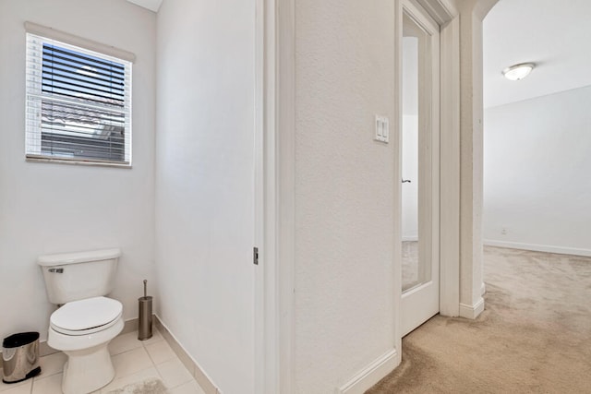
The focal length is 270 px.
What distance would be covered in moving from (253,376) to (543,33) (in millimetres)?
4071

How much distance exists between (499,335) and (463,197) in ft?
3.05

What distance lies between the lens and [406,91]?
1.95 metres

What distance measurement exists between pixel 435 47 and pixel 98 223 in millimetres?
2863

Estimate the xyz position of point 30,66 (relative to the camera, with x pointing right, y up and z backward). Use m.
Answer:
(-1.75, 0.86, -1.77)

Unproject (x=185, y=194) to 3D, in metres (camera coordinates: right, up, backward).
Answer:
(-0.71, 0.02, -1.72)

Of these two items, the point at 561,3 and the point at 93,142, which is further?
the point at 561,3

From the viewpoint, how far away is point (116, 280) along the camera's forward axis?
6.71ft

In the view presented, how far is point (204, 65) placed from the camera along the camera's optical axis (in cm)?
151

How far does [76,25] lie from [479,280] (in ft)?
11.7

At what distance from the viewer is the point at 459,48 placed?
6.62 feet

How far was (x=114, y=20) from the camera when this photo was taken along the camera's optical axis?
2.07 metres

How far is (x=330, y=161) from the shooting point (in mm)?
1105

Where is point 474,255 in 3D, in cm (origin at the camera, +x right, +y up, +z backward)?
(133, -43, -199)

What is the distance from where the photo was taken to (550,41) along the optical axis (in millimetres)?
2939

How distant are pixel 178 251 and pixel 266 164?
1.20 m

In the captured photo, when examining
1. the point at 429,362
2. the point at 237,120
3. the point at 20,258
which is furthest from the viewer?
the point at 20,258

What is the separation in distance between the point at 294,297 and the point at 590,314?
8.43ft

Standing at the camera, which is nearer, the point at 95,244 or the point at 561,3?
the point at 95,244

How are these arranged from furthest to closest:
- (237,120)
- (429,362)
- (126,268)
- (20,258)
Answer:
(126,268)
(20,258)
(429,362)
(237,120)

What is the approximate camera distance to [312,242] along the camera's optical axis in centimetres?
104

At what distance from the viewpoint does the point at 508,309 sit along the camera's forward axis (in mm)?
2139
